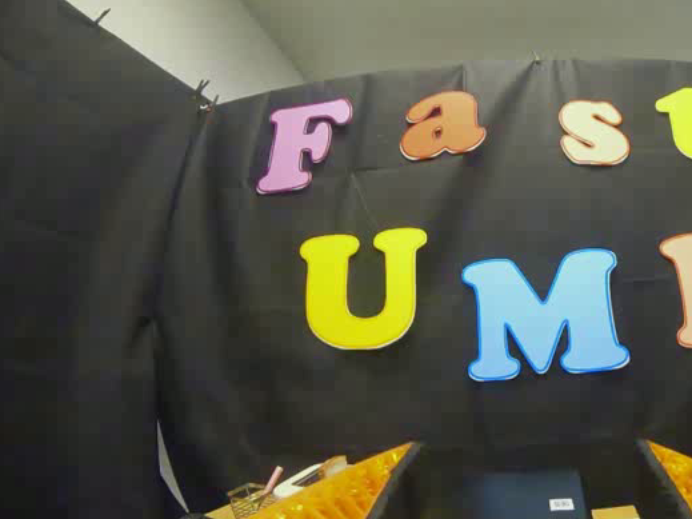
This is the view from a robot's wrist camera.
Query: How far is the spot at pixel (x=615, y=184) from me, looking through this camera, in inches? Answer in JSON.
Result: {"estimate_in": 31.4}
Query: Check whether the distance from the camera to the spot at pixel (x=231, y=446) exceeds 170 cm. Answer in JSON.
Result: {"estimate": false}
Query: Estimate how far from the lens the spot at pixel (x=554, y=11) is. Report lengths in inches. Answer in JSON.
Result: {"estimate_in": 68.0}
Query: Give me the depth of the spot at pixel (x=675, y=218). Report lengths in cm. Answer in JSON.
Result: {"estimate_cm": 72.6}
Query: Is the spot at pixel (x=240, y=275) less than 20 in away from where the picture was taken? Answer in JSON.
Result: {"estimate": false}
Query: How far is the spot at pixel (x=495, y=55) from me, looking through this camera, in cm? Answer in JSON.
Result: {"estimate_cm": 209.6}
